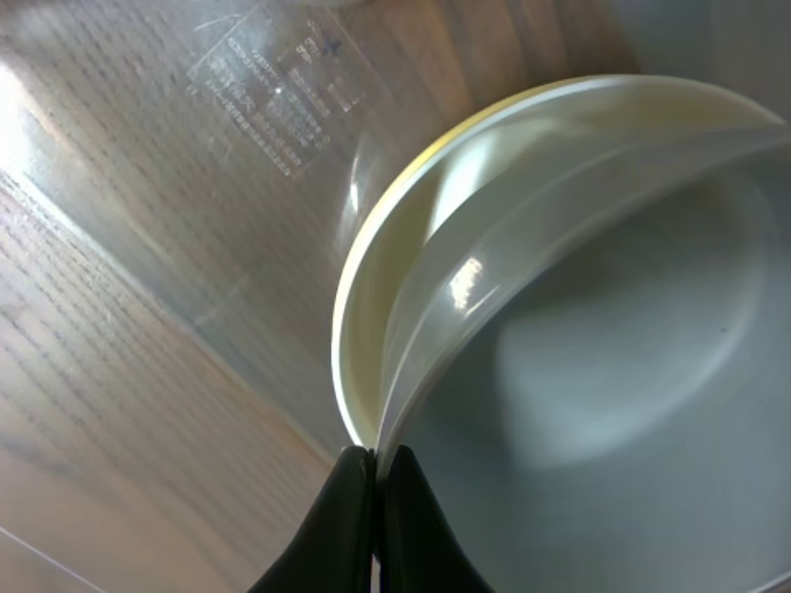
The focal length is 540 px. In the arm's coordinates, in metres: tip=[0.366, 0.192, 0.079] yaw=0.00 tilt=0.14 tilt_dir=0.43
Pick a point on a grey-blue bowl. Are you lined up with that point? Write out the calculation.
Grey-blue bowl: pixel (641, 330)
Spot straight below the gripper: (340, 309)
Gap right in the picture ≈ 0.083 m
Gap up in the picture ≈ 0.003 m
Picture right, in the arm's axes = (cos(yaw), sin(yaw)) = (cos(0.00), sin(0.00)) = (1.000, 0.000)
Picture up, in the arm's axes = (-sin(yaw), cos(yaw)) = (0.000, 1.000)
Move = gap right × picture right + gap up × picture up = 0.083 × (1.000, 0.000) + 0.003 × (0.000, 1.000) = (0.083, 0.003) m
Goal = tip + move = (0.366, 0.192) + (0.083, 0.003) = (0.449, 0.195) m
Distance to move = √(0.083² + 0.003²) = 0.083 m
Lined up (within 0.02 m)? 0.083 ≥ 0.02, so no
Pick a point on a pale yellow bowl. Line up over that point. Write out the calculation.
Pale yellow bowl: pixel (394, 262)
Spot straight below the gripper: (340, 309)
Gap right in the picture ≈ 0.017 m
Gap up in the picture ≈ 0.015 m
Picture right, in the arm's axes = (cos(yaw), sin(yaw)) = (cos(0.00), sin(0.00)) = (1.000, 0.000)
Picture up, in the arm's axes = (-sin(yaw), cos(yaw)) = (0.000, 1.000)
Move = gap right × picture right + gap up × picture up = 0.017 × (1.000, 0.000) + 0.015 × (0.000, 1.000) = (0.017, 0.015) m
Goal = tip + move = (0.366, 0.192) + (0.017, 0.015) = (0.383, 0.207) m
Distance to move = √(0.017² + 0.015²) = 0.023 m
Lined up before the move (within 0.02 m)? 0.023 ≥ 0.02, so no
